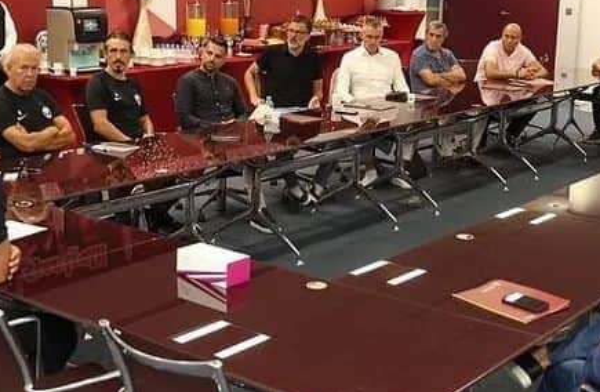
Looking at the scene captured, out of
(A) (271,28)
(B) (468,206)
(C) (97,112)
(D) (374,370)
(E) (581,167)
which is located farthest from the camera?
(A) (271,28)

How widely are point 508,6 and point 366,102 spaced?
679 centimetres

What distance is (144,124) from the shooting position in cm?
661

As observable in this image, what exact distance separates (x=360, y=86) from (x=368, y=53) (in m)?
0.26

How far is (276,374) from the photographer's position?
9.35 feet

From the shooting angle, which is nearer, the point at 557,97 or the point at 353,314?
the point at 353,314

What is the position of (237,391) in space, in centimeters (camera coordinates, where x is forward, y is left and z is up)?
(433, 25, -80)

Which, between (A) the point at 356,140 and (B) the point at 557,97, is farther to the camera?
(B) the point at 557,97

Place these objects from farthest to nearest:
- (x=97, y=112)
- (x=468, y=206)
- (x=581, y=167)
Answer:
(x=581, y=167)
(x=468, y=206)
(x=97, y=112)

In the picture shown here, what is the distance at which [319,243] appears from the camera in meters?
6.63

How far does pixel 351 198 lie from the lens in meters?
7.68

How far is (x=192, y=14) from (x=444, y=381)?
8106 millimetres

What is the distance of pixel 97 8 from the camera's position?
9083 millimetres

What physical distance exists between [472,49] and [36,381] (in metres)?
11.9

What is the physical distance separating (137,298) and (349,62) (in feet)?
15.9

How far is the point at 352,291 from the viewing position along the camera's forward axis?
355 cm

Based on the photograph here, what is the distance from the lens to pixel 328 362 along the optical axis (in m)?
2.94

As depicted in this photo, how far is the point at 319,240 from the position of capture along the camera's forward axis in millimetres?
6685

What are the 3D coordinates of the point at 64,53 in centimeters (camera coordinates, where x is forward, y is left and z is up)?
(873, 192, 117)

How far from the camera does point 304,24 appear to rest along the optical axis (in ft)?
26.1

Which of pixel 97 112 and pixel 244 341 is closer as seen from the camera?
pixel 244 341

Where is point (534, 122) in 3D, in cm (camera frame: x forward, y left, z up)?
(1107, -252, 79)

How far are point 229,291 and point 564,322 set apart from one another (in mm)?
1103
